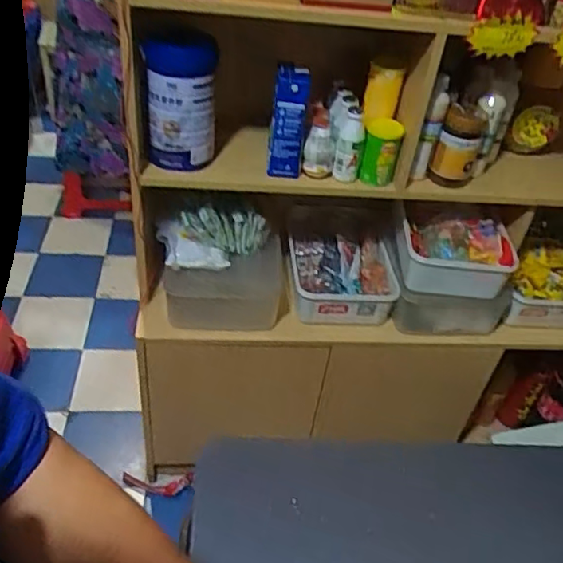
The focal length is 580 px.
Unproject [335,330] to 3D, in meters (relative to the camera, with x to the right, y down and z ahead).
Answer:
(0.119, 0.108, 1.273)

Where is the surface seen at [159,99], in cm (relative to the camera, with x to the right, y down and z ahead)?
(-21.3, -31.8, 100.8)

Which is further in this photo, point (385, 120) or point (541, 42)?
point (385, 120)

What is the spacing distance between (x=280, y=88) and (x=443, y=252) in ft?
1.49

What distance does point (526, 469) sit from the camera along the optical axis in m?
0.77

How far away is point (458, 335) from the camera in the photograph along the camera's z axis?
1266 mm

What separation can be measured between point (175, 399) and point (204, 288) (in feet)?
0.88

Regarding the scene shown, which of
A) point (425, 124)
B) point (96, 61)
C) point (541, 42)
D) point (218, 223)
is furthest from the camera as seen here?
point (96, 61)

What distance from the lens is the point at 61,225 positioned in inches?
95.47

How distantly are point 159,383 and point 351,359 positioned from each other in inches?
16.83

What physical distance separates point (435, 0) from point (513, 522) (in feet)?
2.54

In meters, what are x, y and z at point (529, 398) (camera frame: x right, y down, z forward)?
(0.669, 0.316, 1.560)

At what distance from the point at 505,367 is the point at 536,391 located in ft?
0.32

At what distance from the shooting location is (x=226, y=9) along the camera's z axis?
0.90m

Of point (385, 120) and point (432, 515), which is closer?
point (432, 515)

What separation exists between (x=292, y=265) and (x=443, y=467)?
60.7 centimetres

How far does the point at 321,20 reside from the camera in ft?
3.07

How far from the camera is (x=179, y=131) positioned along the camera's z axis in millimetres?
1026

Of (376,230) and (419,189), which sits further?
(376,230)

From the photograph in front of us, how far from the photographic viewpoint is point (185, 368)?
1.23 metres

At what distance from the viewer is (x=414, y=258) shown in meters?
1.16

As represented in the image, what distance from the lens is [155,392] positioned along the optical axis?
1.24 meters

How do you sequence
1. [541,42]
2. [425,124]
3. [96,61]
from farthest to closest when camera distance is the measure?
[96,61] > [425,124] > [541,42]
